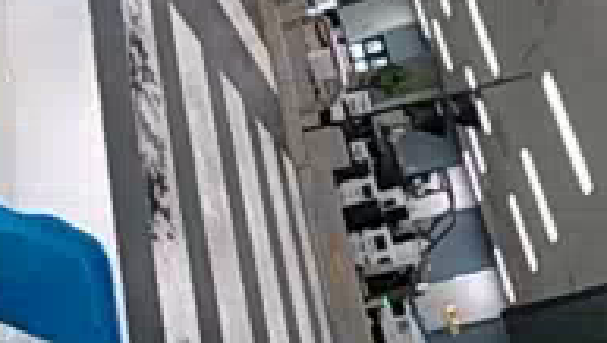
<question>How much distance separates the camera from point (605, 42)? (Unit: m)</question>
<answer>~5.06 metres</answer>
<question>How much distance separates the camera from point (11, 7)? (Unit: m)</question>
<answer>~0.56 metres</answer>
<question>How much distance separates the camera from point (117, 152)? (Unit: m)</question>
<answer>~2.63 metres</answer>
<question>How much distance separates the camera from point (268, 316)? (Unit: m)</question>
<answer>~4.27 metres</answer>
<question>How much distance separates the camera from point (183, 83)? (Unit: m)</question>
<answer>~3.77 metres</answer>
<question>How much distance separates the camera from point (265, 262)? (Unit: m)</question>
<answer>~4.53 metres</answer>
<question>camera to point (253, 316) distance pls
(Unit: m)</question>
<answer>~3.95 metres</answer>
<question>Not the pixel distance, the real one: how far is point (11, 7) from point (253, 316)? (Unit: m)</question>
<answer>~3.53 metres</answer>
